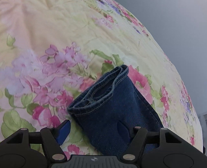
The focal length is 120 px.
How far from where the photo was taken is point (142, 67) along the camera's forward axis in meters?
0.420

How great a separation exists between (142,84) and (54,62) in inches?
10.54

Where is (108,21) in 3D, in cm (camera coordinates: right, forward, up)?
(2.1, 41.9, 24.0)

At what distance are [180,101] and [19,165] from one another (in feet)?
2.579

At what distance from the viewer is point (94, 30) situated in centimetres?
33.0

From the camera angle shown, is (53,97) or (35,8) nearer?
(53,97)

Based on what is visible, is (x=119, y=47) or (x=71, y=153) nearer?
(x=71, y=153)

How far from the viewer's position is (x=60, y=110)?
16.3 centimetres

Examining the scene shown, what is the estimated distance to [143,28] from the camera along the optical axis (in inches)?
33.26

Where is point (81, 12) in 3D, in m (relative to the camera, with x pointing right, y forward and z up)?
(-0.066, 0.333, 0.233)

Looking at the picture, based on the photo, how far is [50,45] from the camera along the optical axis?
0.203 m

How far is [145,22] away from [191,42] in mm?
843

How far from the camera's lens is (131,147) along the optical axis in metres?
0.068

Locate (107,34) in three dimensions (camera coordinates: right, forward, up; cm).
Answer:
(1.4, 36.8, 16.2)

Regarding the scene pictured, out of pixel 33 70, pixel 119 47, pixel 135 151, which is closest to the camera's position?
pixel 135 151

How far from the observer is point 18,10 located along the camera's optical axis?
0.571 ft

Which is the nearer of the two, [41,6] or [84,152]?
[84,152]

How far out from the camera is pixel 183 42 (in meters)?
1.601

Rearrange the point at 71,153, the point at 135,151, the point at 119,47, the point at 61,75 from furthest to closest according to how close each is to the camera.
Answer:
the point at 119,47, the point at 61,75, the point at 71,153, the point at 135,151

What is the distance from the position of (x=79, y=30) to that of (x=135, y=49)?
0.260 meters

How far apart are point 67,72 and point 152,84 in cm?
32.1

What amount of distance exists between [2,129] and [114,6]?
775 mm

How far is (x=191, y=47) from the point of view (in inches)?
61.21
